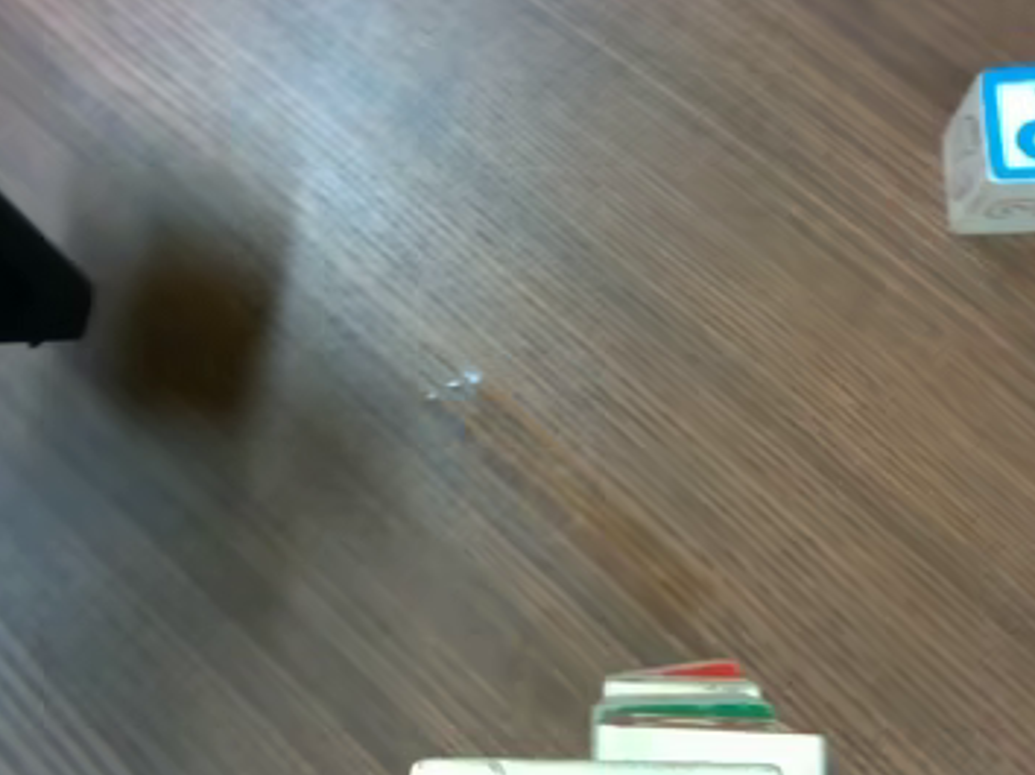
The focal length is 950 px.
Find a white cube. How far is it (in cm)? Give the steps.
Position in the image: (1030, 159)
Opposite edges: (1030, 65), (1030, 232)
Apparent size = 232 - 65 = 167 px
Real size ~ 4.1 cm
Distance = focal length * real size / apparent size = 950 * 4.1 / 167 = 23.3 cm
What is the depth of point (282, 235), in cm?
26.6
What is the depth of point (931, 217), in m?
0.257
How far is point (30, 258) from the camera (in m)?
0.211
